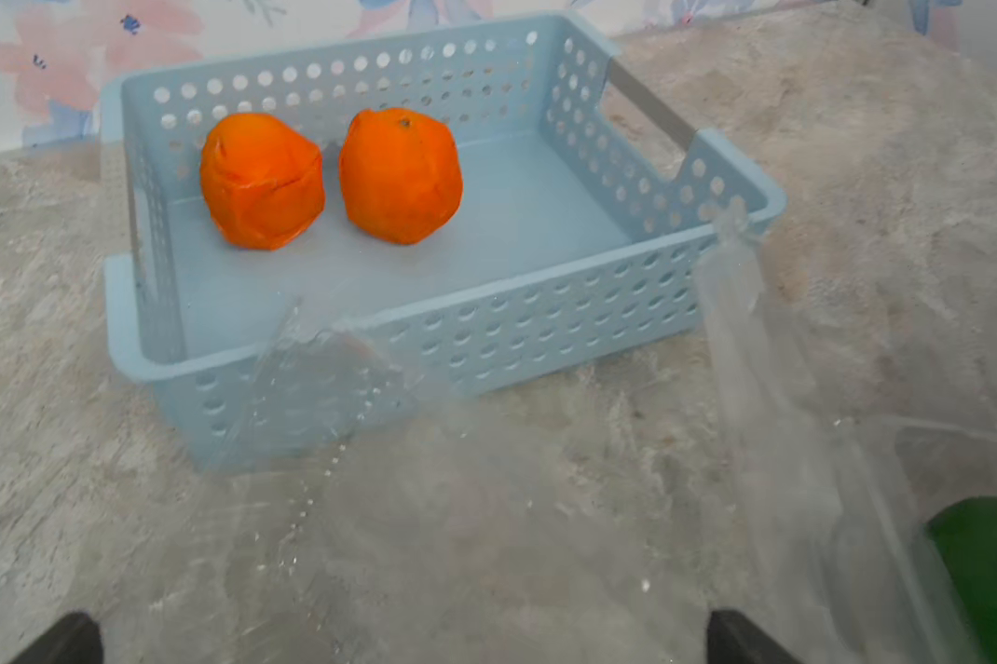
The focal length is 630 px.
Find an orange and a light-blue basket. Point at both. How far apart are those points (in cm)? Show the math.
Orange: pixel (397, 159), depth ≈ 34.8 cm
Light-blue basket: pixel (553, 279), depth ≈ 26.0 cm
Gap in the image plane ≈ 9.1 cm
Depth gap = 34.8 − 26.0 = 8.8 cm
Straight-line distance = √(gap in the image plane² + depth gap²) = √(9.1² + 8.8²) = 12.7 cm
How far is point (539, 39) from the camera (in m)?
0.43
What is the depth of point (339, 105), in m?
0.41
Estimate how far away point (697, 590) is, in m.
0.26
